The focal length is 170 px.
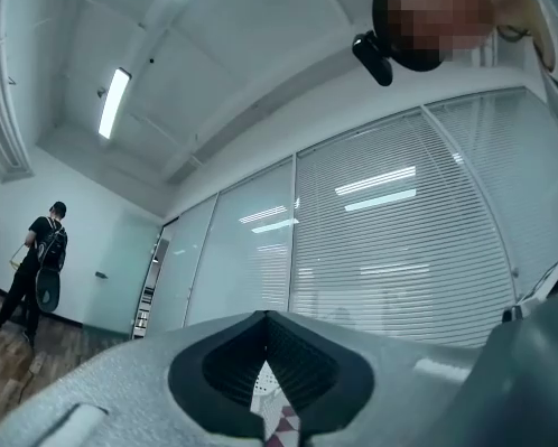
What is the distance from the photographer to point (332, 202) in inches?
41.92

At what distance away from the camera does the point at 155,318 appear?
1.769m

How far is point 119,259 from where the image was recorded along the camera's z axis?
236.5cm

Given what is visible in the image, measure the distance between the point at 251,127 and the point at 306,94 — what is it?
3.171ft

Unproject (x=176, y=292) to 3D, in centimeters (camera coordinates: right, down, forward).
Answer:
(-119.2, 80.7, 168.3)

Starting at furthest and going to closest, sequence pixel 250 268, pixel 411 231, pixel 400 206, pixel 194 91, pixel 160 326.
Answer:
pixel 194 91
pixel 160 326
pixel 250 268
pixel 400 206
pixel 411 231

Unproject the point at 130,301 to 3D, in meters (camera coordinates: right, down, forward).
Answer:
(-2.828, 1.485, 2.375)

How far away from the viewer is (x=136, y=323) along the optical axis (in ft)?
7.700

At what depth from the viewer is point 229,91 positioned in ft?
6.289

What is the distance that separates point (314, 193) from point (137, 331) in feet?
13.041

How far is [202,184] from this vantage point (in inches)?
102.78

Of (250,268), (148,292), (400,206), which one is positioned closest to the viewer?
(400,206)

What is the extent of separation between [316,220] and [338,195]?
0.217 metres

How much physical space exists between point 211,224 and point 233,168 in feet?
2.635

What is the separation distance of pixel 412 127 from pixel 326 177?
73.3 centimetres

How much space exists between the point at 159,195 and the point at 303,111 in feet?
11.103

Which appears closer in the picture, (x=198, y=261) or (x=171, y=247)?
(x=198, y=261)

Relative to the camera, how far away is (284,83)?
6.052 ft

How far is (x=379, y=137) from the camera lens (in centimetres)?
106.5

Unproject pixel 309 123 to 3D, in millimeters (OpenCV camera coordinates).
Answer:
(316, -1009, 1571)

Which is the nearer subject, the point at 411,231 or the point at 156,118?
the point at 411,231

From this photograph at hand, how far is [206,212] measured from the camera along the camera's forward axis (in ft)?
6.791

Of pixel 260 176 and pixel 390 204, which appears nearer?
pixel 390 204
